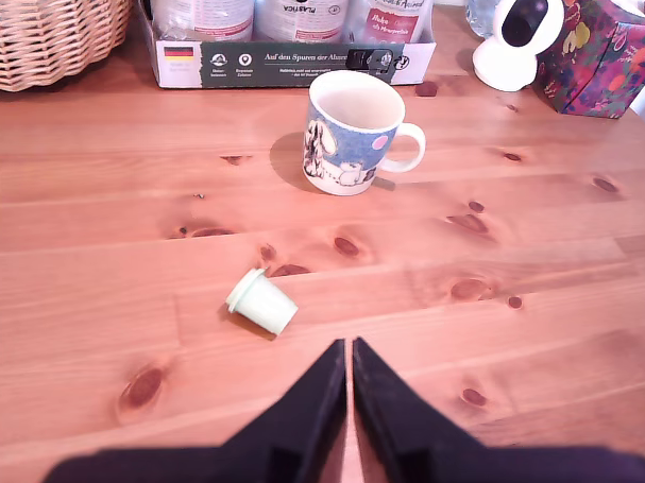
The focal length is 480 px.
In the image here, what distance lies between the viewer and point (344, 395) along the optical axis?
0.12m

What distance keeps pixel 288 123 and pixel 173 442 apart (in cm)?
32.1

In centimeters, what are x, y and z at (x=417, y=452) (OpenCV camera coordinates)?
(1.2, 2.8, 6.3)

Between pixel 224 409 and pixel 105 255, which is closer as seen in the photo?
pixel 224 409

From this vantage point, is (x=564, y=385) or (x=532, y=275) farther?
(x=532, y=275)

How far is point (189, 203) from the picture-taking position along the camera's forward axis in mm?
402

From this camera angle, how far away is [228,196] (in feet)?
1.36

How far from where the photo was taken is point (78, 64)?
1.464 ft

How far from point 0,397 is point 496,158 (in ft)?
1.59

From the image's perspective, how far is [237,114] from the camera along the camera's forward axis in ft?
1.60

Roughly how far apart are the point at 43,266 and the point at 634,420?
0.44 metres

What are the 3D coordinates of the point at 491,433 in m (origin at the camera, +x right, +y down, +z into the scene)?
(0.115, 0.131, 0.329)

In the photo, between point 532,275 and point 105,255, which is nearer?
point 105,255

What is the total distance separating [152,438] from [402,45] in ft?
1.49

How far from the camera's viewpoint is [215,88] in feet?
1.66

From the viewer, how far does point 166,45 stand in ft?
1.48

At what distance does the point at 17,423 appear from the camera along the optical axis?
27.7 centimetres

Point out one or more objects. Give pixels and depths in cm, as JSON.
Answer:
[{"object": "cup", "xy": [353, 132], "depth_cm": 38.1}, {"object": "capsule", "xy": [261, 299], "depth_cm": 33.0}]
